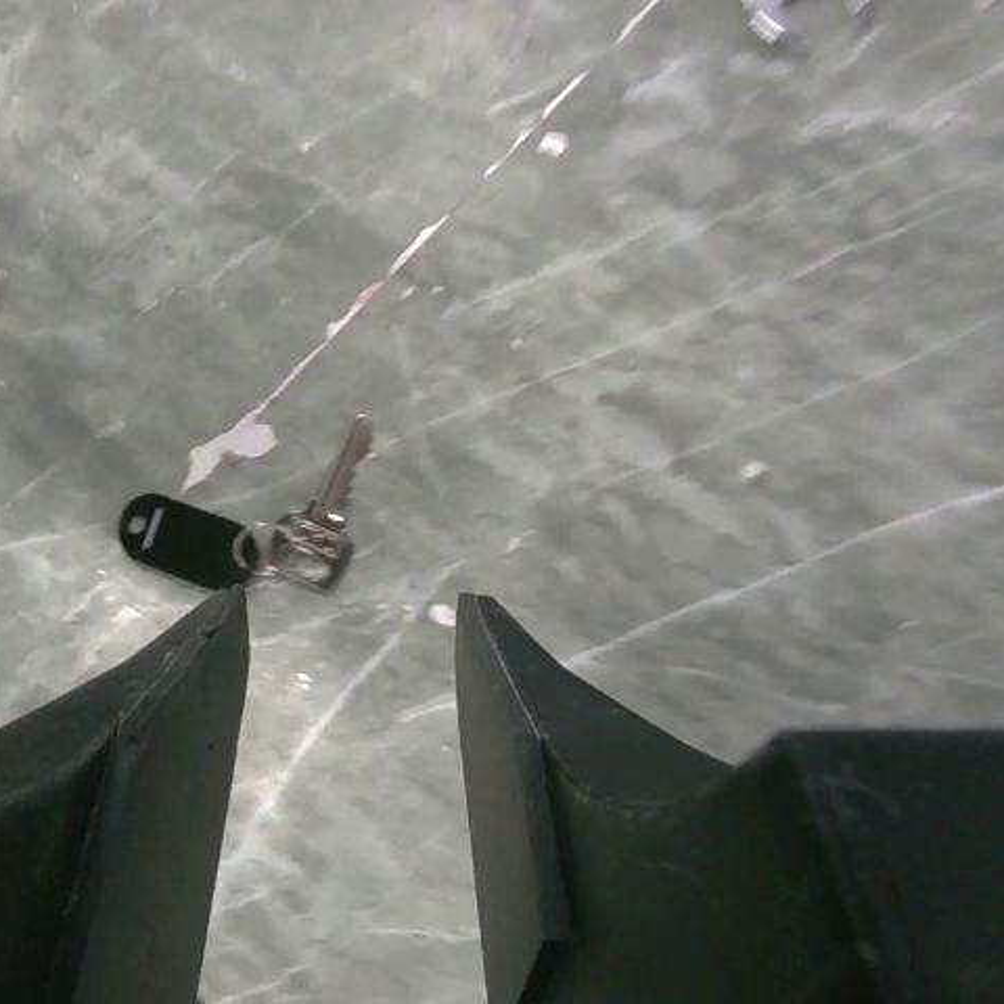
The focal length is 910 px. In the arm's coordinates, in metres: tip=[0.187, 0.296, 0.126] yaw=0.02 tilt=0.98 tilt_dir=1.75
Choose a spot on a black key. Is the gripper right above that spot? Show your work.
Black key: pixel (178, 538)
Spot straight below the gripper: (467, 599)
Offset right in the image ≈ -0.089 m
Offset up in the image ≈ 0.019 m
Image right, in the arm's axes = (cos(yaw), sin(yaw)) = (cos(0.02), sin(0.02)) = (1.000, 0.020)
Image up, in the arm's axes = (-sin(yaw), cos(yaw)) = (-0.020, 1.000)
Move = offset right × image right + offset up × image up = -0.089 × (1.000, 0.020) + 0.019 × (-0.020, 1.000) = (-0.089, 0.017) m
Target = tip + move = (0.187, 0.296) + (-0.089, 0.017) = (0.098, 0.313) m
Length of the move = √((-0.089)² + 0.017²) = 0.091 m
Lined up (within 0.02 m)? 0.091 ≥ 0.02, so no
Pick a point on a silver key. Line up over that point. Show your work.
Silver key: pixel (314, 544)
Spot straight below the gripper: (467, 599)
Offset right in the image ≈ -0.046 m
Offset up in the image ≈ 0.017 m
Image right, in the arm's axes = (cos(yaw), sin(yaw)) = (cos(0.02), sin(0.02)) = (1.000, 0.020)
Image up, in the arm's axes = (-sin(yaw), cos(yaw)) = (-0.020, 1.000)
Move = offset right × image right + offset up × image up = -0.046 × (1.000, 0.020) + 0.017 × (-0.020, 1.000) = (-0.046, 0.016) m
Target = tip + move = (0.187, 0.296) + (-0.046, 0.016) = (0.141, 0.312) m
Length of the move = √((-0.046)² + 0.016²) = 0.049 m
Lined up before moving (within 0.02 m)? 0.049 ≥ 0.02, so no
